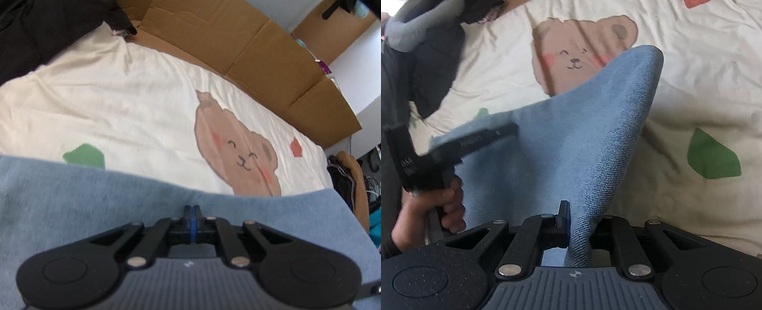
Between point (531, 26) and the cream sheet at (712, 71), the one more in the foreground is the cream sheet at (712, 71).
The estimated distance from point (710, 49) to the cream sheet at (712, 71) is 0.036 m.
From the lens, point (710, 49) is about 0.233 m away.
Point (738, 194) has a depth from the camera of 0.193 m.
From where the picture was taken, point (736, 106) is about 0.207 m away.
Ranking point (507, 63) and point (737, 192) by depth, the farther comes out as point (507, 63).
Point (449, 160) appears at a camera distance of 0.231 m.
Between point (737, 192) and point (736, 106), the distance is 0.102 m.
